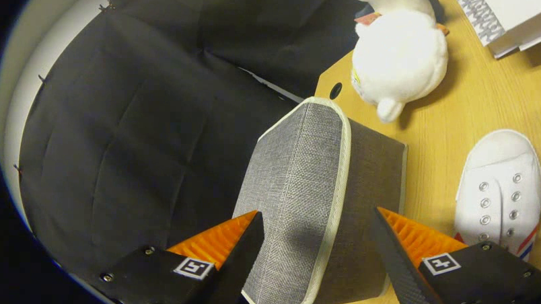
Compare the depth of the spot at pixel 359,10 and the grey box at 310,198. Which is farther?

spot at pixel 359,10

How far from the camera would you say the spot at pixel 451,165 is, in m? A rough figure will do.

0.20

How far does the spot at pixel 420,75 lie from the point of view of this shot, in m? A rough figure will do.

0.21

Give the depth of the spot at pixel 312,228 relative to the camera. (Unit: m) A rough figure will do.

0.18

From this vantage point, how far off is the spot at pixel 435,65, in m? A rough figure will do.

0.19

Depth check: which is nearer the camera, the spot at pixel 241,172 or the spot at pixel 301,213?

spot at pixel 301,213

